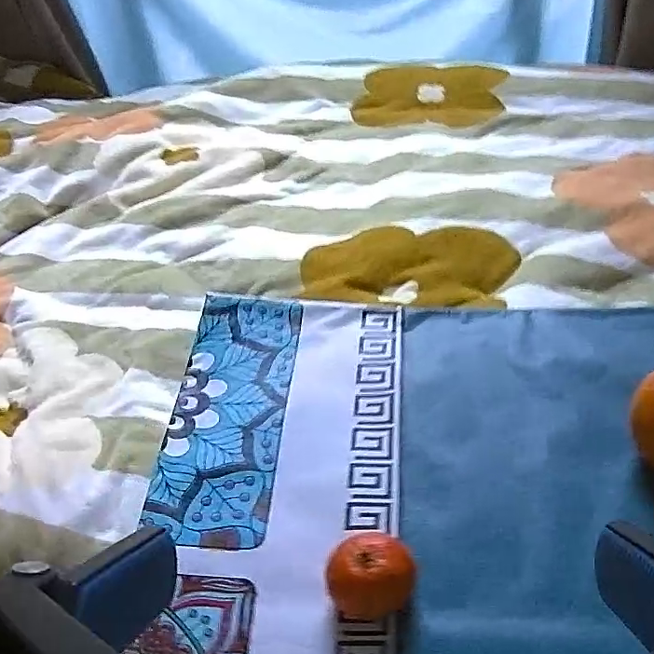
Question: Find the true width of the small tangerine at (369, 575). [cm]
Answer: About 3.8cm.

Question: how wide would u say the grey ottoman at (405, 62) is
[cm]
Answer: I can't answer that: there isn't a grey ottoman in the photo.

